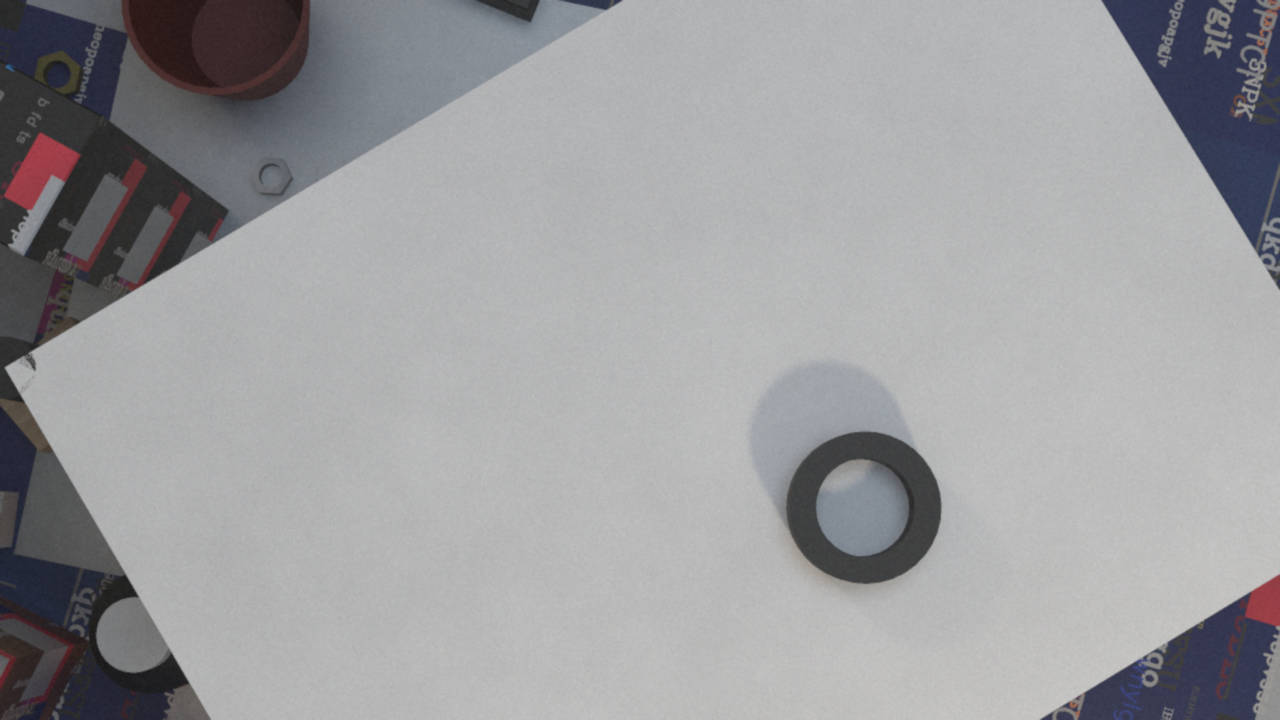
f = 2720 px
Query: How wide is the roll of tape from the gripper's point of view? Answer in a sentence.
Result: The physical width of the roll of tape comes out to 5.0 cm.
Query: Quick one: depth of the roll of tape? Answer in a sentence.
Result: The camera sees the roll of tape at a depth of 88.2 cm.
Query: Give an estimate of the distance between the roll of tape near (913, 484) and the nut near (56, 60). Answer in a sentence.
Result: Between the roll of tape near (913, 484) and the nut near (56, 60), the distance is 52.2 cm.
